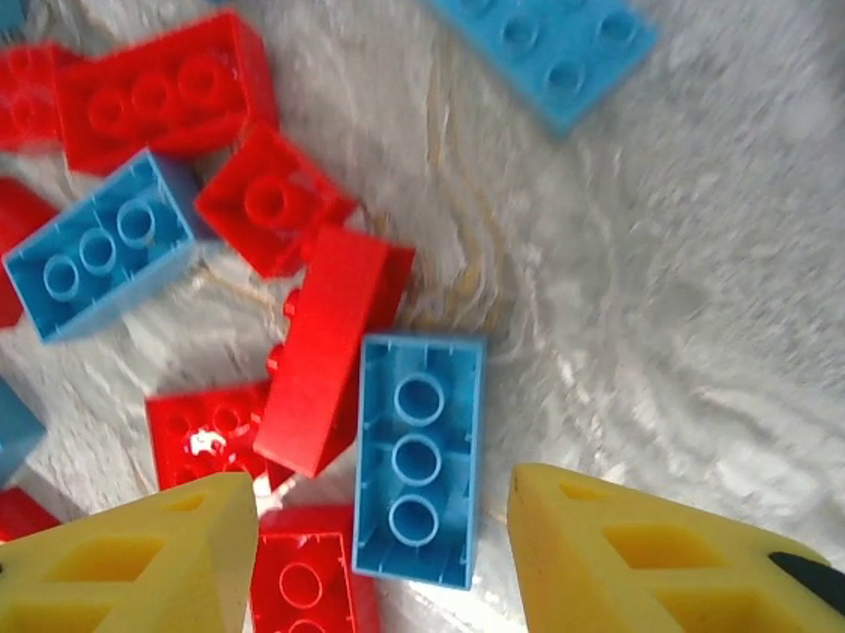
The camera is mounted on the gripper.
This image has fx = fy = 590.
Query: To place the tilted red brick at (325, 348) at the upside-down blue brick at (415, 456), would a person move it down or up in the picture?
Result: down
Query: If the gripper were moved to the right, would it end up farther from the tilted red brick at (325, 348)? Return a boolean.
Result: true
